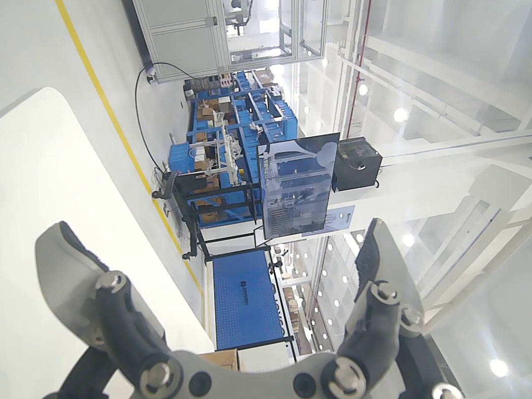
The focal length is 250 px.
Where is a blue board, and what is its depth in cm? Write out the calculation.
Pixel: (244, 300)
Edges: (234, 255), (250, 344)
Span in the image = √((250 - 234)² + (344 - 255)²) = 90 px
Real span ≈ 145.5 cm
Distance = focal length × real span / span in the image = 250 × 145.5 / 90 = 404.2 cm
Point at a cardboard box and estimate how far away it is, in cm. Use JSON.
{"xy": [224, 358], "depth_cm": 38.1}
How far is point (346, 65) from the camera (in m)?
4.99
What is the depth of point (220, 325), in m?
3.47
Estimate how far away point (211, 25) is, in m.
2.55
